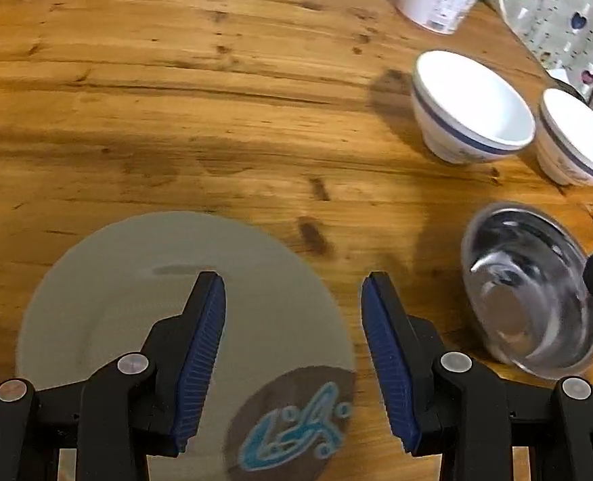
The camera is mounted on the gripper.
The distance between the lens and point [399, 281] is 256 mm.
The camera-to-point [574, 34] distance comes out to 791 mm.
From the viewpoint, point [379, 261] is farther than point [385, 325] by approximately 163 mm.
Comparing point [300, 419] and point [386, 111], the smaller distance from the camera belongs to point [300, 419].
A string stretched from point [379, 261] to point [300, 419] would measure 123 mm.
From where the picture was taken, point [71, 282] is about 172 mm away.
